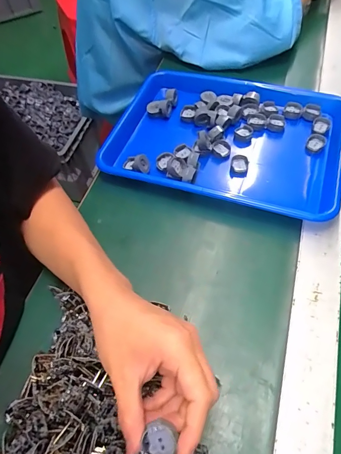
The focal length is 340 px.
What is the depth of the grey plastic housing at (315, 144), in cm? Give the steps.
Endpoints: (306, 143), (325, 143)
Actual size ~ 2.9 cm
Apparent size = 325 - 306 = 19 px
Depth = focal length * actual size / apparent size = 340 * 2.9 / 19 = 51.9 cm
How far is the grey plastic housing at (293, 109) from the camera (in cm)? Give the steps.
Endpoints: (282, 111), (302, 111)
Actual size ~ 3.1 cm
Apparent size = 302 - 282 = 20 px
Depth = focal length * actual size / apparent size = 340 * 3.1 / 20 = 52.7 cm
